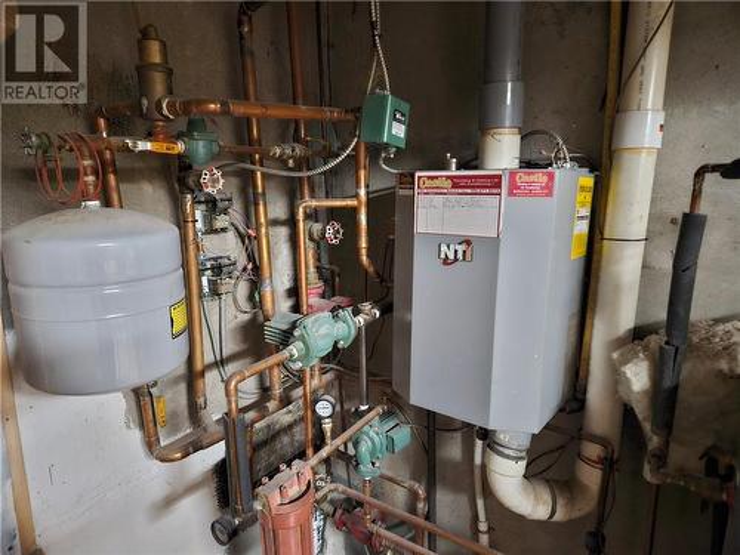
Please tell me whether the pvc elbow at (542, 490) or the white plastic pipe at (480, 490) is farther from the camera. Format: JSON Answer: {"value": "white plastic pipe"}
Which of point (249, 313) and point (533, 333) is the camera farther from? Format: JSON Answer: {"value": "point (249, 313)"}
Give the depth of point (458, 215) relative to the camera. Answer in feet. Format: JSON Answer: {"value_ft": 3.7}
